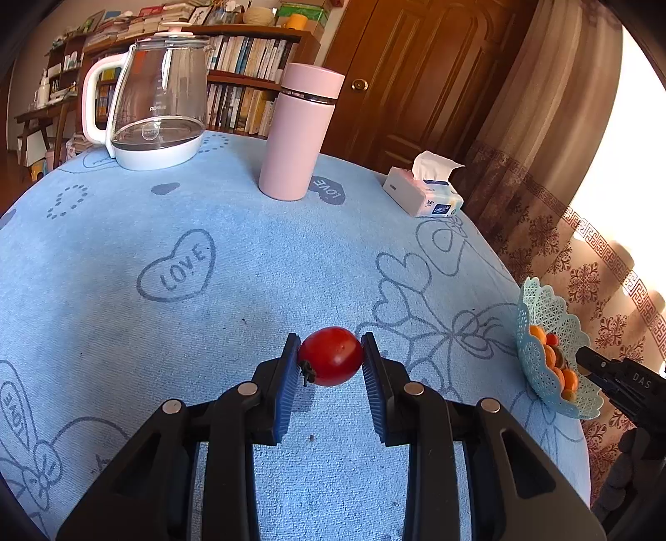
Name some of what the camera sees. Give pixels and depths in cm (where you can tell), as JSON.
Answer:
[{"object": "basket", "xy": [541, 308], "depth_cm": 28.8}, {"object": "tissue box", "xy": [425, 196], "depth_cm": 35.9}, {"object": "glass kettle", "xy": [156, 108]}, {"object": "pink tumbler", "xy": [302, 131], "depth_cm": 24.0}, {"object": "red cherry tomato", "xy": [331, 356], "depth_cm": 10.3}, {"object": "blue tablecloth", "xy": [250, 266], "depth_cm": 20.4}]

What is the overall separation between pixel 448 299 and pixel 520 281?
692 mm

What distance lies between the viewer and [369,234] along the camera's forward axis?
0.29 metres

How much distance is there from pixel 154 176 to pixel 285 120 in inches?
6.95

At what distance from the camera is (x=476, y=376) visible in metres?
0.20

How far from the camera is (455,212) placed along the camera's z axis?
0.43 m

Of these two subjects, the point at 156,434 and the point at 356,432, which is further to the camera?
the point at 356,432

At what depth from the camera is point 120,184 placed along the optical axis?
21.0 centimetres

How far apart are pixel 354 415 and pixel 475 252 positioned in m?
0.35

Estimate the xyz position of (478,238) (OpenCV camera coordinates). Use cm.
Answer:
(28.2, -6.9, 42.9)

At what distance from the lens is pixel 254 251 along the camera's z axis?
8.52 inches

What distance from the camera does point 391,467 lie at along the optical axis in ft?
0.41

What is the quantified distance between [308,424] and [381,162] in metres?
1.27

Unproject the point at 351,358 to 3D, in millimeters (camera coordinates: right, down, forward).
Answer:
(9, 36, 105)

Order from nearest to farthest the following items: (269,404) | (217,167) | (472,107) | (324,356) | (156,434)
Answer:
(156,434) → (269,404) → (324,356) → (217,167) → (472,107)

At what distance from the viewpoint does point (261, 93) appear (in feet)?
2.84

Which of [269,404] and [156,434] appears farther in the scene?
[269,404]

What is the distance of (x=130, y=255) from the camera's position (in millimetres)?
163
